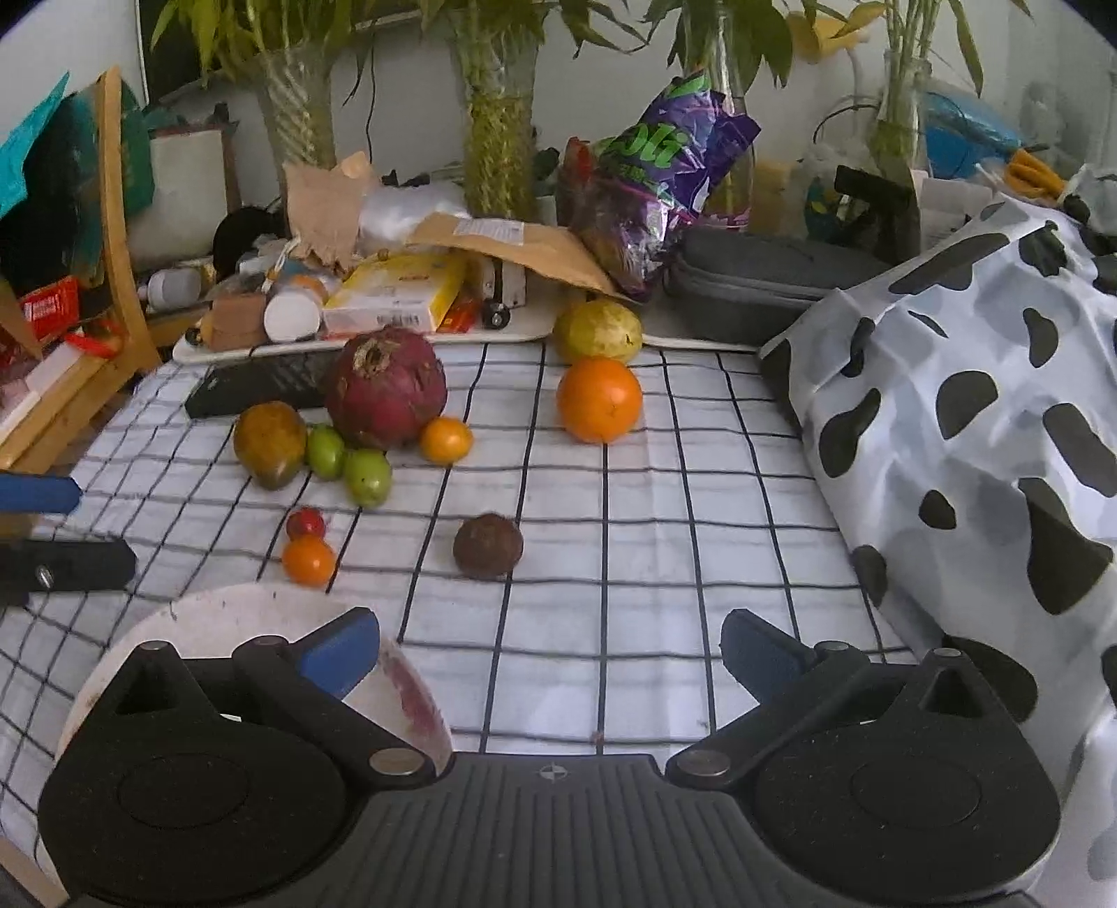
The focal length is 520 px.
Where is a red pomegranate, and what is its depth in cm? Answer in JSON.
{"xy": [388, 394], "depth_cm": 28.4}
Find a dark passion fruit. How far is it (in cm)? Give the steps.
Position in the image: (488, 545)
Edge pixels: (452, 546), (523, 546)
Apparent span = 523 - 452 = 71 px
Actual span ~ 3.5 cm
Depth = focal length * actual span / apparent span = 520 * 3.5 / 71 = 25.6 cm
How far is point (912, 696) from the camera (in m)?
0.062
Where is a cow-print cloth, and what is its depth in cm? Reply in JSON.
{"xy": [978, 434], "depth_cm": 23.4}
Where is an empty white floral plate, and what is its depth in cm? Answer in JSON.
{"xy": [231, 617], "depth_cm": 20.9}
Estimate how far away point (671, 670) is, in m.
0.214
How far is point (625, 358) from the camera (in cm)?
36.3
